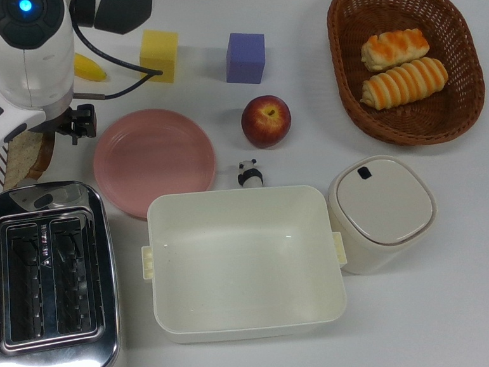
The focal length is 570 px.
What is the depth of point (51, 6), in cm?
51.6
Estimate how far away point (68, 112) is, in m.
0.755
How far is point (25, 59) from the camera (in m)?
0.525
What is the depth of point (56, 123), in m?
0.713
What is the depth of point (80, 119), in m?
0.765
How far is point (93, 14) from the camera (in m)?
0.598
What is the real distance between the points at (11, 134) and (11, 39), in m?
0.154
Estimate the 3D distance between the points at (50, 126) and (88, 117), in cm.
6.3
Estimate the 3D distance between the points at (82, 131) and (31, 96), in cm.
20.2
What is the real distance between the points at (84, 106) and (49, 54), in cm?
23.1
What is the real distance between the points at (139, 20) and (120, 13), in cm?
2.9
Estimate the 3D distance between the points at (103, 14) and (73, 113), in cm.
18.9
